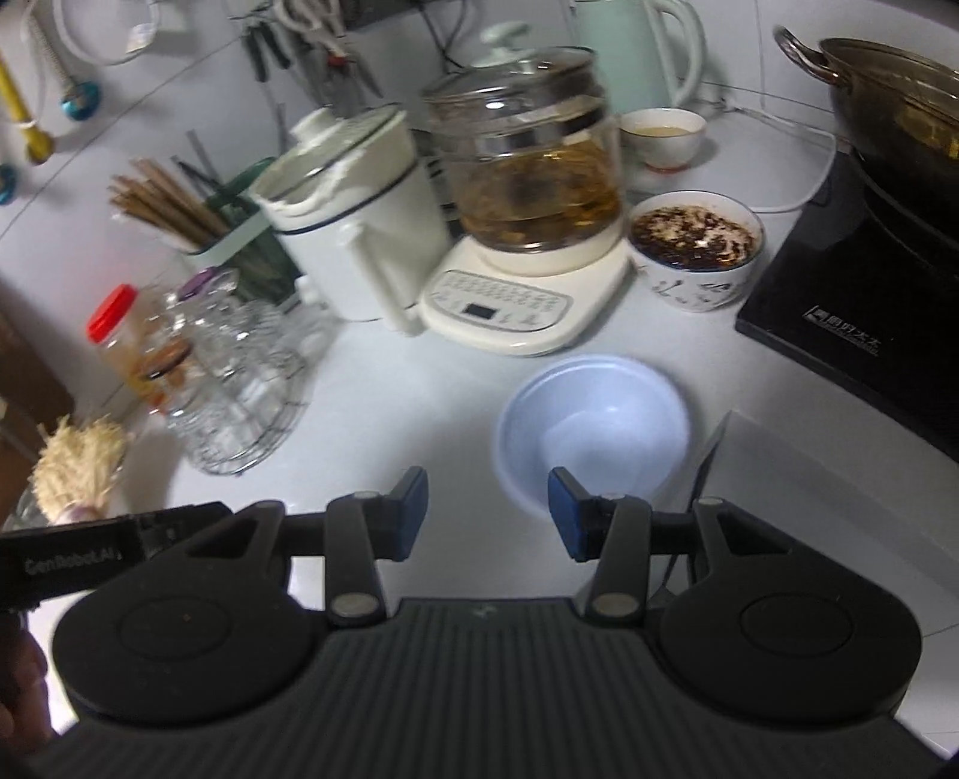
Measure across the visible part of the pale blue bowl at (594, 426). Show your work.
Physical size ~ 11.9 cm
Edges: (493, 445), (689, 417)
Apparent size = sqrt((689 - 493)**2 + (445 - 417)**2) = 198 px
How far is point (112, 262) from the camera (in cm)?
42.5
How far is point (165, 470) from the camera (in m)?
0.416
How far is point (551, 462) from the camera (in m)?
0.298
